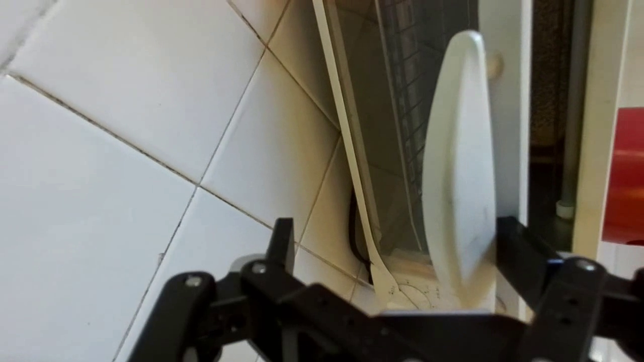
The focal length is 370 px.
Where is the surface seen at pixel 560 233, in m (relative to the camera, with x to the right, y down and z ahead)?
(0.143, 0.031, 0.225)

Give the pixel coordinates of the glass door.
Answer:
[385, 151]

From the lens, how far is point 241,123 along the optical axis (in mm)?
256

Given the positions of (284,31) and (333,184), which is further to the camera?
(333,184)

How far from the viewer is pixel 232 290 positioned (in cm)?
11.3

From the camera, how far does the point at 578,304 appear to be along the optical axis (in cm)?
9.0

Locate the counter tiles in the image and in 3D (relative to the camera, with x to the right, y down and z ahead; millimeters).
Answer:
[126,110], at (-103, -38, 192)

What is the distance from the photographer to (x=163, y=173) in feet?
0.693

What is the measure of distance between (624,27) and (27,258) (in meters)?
0.283

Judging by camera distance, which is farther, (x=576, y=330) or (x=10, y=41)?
(x=10, y=41)

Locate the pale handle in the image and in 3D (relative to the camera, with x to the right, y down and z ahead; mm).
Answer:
(459, 166), at (46, -6, 126)

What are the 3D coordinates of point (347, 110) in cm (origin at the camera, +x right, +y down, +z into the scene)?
(1.8, -5.8, 29.6)

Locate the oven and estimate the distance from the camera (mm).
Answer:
[601,126], 184 mm

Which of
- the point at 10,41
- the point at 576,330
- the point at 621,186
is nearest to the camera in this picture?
the point at 576,330

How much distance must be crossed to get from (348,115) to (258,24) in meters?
0.095

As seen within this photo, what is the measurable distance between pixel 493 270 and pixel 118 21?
0.695 ft

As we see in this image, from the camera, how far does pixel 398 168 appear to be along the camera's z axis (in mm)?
301

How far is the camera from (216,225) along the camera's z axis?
0.244 meters

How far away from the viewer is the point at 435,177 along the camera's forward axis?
0.132m

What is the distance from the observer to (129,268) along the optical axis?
19.8 cm

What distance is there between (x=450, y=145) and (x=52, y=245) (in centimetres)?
17.7
